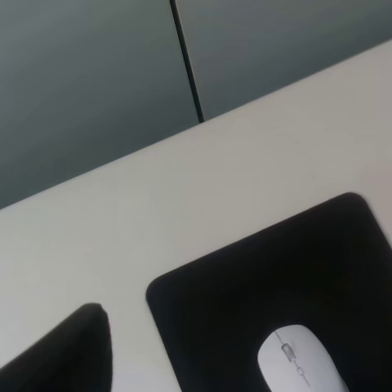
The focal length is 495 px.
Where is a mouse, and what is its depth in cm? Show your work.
Location: (302, 365)
Endpoints: (257, 357), (331, 357)
Size in pixels = 331 − 257 = 74 px
True size ≈ 6.6 cm
Distance from the camera = focal length × true size / size in pixels = 495 × 6.6 / 74 = 44.1 cm
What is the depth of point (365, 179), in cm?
51.3
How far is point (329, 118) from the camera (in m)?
0.537
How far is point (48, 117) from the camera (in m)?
0.632
